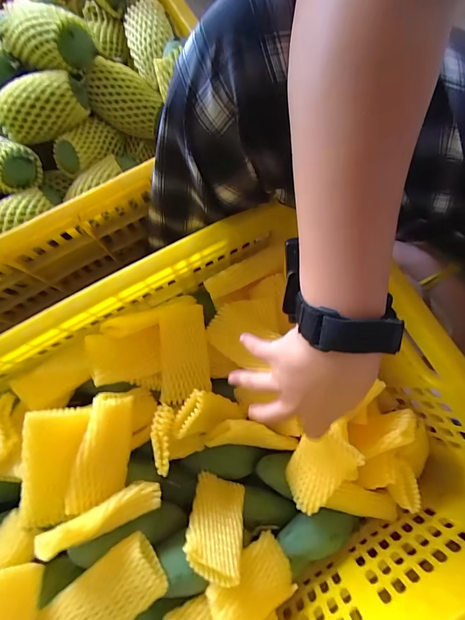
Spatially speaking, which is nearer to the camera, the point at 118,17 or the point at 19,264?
the point at 19,264

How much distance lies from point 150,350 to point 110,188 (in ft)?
0.620

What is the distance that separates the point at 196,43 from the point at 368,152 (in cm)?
13.4

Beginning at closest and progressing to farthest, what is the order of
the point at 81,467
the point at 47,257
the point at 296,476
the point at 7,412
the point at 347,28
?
the point at 347,28 → the point at 81,467 → the point at 7,412 → the point at 296,476 → the point at 47,257

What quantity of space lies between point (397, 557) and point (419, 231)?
35.1 centimetres

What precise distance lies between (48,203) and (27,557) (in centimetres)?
38.1

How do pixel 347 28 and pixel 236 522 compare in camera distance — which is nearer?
pixel 347 28

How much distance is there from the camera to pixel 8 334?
0.317m

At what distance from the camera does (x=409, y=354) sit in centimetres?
37.3

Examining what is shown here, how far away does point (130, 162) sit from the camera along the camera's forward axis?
42.2cm

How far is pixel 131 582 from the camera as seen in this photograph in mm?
296

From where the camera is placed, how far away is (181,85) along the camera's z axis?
23.1cm

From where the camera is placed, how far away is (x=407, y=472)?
37.9cm

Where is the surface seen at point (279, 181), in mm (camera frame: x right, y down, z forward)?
(37, -103, 259)

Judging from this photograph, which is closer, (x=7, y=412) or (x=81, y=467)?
(x=81, y=467)

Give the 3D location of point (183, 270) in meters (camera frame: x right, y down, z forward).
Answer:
(-0.056, -0.046, 0.368)

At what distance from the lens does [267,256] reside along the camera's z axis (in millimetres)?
399

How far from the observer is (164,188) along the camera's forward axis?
0.336 meters

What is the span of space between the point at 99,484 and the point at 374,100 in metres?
0.394

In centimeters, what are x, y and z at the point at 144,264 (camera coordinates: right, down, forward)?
(-9.1, -4.8, 33.4)

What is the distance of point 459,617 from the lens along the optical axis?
0.878ft

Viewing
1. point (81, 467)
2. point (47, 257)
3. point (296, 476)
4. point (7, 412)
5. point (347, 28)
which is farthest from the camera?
point (47, 257)

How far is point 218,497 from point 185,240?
11.43 inches
